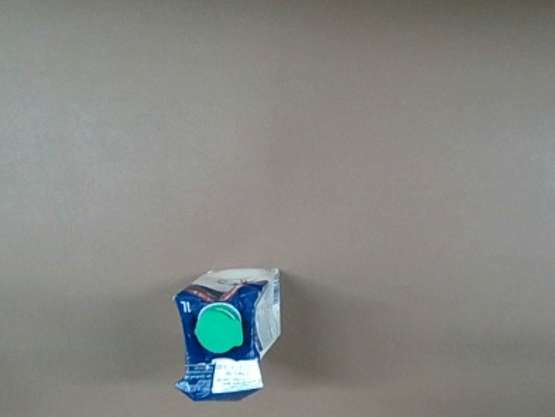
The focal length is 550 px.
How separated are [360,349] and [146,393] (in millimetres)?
230

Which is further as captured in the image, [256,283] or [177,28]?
[177,28]

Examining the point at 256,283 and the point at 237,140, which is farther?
the point at 237,140

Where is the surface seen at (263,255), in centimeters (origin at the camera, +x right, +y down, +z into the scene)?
(-1.4, 4.9, 56.6)

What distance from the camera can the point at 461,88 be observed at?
1.824 feet

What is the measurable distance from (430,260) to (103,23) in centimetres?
41.1

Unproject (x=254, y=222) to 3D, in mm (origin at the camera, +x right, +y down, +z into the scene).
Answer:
(-22, 15, 567)

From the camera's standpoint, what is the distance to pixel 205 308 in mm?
374

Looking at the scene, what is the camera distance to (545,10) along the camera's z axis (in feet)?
1.812

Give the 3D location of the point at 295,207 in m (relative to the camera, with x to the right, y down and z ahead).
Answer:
(0.020, -0.001, 0.565)

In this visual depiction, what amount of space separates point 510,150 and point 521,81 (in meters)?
0.071

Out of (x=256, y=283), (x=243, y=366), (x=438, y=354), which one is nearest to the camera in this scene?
(x=243, y=366)

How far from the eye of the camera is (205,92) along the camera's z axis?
22.57 inches

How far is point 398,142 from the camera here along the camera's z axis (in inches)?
22.01

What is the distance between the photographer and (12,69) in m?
0.587

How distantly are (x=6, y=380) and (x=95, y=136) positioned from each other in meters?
0.274

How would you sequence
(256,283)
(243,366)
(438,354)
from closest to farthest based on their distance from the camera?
1. (243,366)
2. (256,283)
3. (438,354)

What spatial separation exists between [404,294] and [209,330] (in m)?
0.255

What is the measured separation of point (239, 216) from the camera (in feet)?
1.864

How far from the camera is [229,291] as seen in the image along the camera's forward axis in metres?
0.413

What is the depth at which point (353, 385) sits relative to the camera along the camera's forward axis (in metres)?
0.556

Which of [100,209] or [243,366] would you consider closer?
[243,366]

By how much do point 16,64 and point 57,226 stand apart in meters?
0.170
